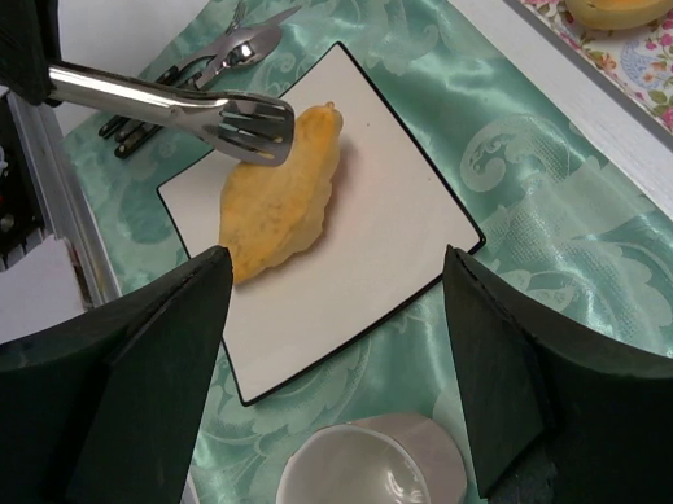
lateral gap from the gripper to the cup located at (411, 454)	1.3 inches right.
the square white plate located at (393, 214) lateral offset from jaws	1.2 inches right.
the square white plate located at (393, 214) along-axis distance ahead of gripper	6.0 inches.
